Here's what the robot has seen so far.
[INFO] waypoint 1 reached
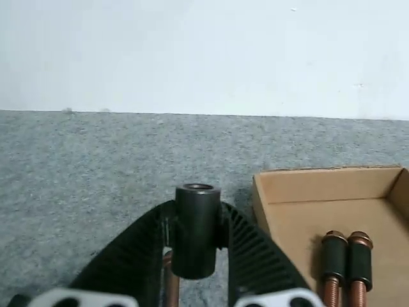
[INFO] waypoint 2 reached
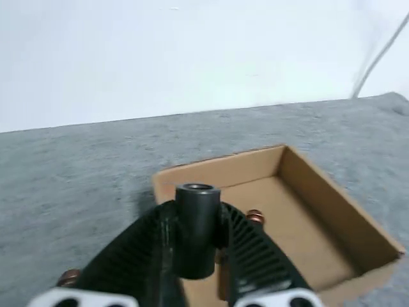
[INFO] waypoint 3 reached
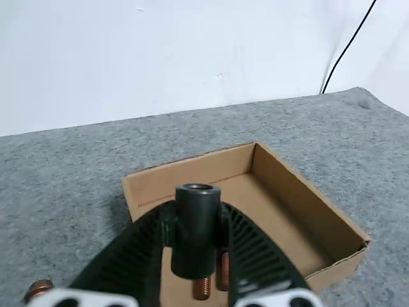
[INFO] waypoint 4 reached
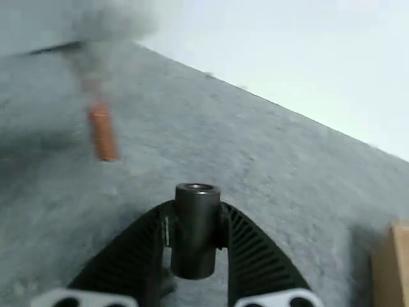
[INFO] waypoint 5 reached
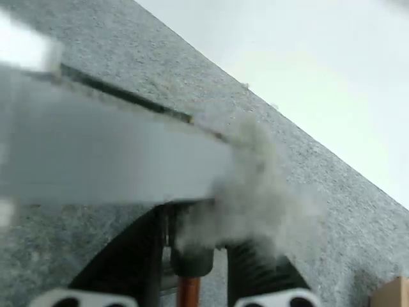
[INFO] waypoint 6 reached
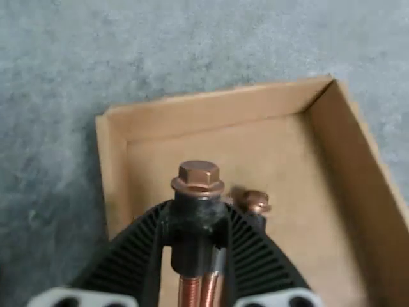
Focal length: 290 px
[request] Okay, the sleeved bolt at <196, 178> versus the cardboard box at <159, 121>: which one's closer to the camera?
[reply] the sleeved bolt
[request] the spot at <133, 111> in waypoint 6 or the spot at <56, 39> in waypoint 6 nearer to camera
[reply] the spot at <133, 111> in waypoint 6
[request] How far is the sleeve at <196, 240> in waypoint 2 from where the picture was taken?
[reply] 115mm
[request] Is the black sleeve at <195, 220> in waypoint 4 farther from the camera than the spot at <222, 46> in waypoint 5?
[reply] nope
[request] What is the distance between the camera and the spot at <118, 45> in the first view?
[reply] 399mm
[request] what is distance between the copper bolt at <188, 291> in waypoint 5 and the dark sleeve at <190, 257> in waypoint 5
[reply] 16mm
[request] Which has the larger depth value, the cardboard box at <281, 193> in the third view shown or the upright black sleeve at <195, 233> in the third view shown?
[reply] the cardboard box
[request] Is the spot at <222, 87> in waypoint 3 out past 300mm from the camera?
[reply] yep
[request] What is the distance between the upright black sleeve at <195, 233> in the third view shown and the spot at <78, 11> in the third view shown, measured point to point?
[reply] 347mm
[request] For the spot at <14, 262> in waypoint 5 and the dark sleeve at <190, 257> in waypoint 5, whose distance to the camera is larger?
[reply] the spot at <14, 262> in waypoint 5
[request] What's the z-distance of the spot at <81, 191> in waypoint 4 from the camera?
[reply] 245mm
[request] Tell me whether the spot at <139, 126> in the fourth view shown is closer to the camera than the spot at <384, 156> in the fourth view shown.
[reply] yep
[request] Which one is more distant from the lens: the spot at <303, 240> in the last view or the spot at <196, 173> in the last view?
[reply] the spot at <303, 240> in the last view
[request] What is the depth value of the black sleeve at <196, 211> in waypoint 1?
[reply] 112mm
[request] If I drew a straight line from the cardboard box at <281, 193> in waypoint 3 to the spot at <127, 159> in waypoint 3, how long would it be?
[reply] 188mm
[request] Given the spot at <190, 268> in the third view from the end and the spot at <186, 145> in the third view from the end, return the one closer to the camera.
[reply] the spot at <190, 268> in the third view from the end
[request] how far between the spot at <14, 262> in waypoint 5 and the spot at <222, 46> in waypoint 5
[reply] 419mm
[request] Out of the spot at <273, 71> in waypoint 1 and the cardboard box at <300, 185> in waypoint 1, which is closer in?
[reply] the cardboard box at <300, 185> in waypoint 1
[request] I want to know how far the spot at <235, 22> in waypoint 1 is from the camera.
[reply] 376mm
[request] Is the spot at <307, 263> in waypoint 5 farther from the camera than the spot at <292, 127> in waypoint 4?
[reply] nope
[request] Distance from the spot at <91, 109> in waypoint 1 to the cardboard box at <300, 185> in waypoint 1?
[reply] 343mm
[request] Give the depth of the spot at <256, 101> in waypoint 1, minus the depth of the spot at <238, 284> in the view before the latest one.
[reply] 352mm
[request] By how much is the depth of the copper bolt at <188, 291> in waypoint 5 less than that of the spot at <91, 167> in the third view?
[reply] 221mm
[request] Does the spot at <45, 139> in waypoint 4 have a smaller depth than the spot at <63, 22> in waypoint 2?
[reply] yep
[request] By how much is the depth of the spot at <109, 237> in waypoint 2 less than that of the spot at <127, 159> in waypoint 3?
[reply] 98mm
